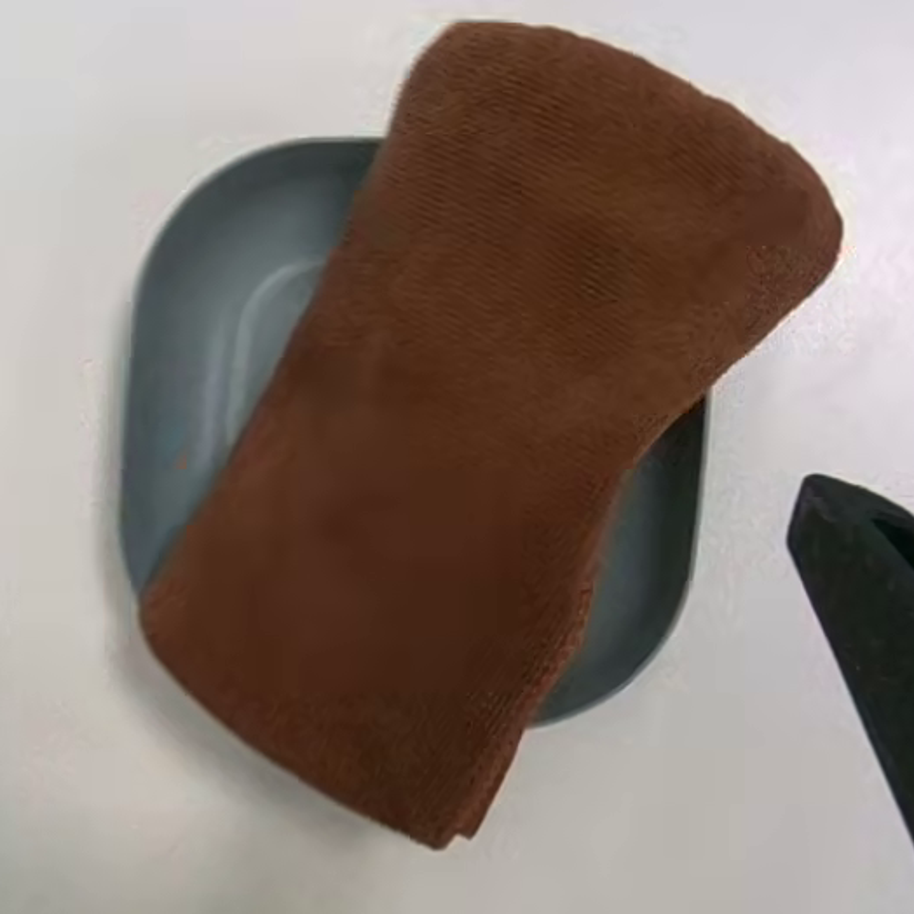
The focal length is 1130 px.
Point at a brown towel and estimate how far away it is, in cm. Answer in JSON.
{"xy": [588, 231], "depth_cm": 21.7}
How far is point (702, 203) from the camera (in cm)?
21.0
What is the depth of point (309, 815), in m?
0.288
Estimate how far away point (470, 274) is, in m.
0.226
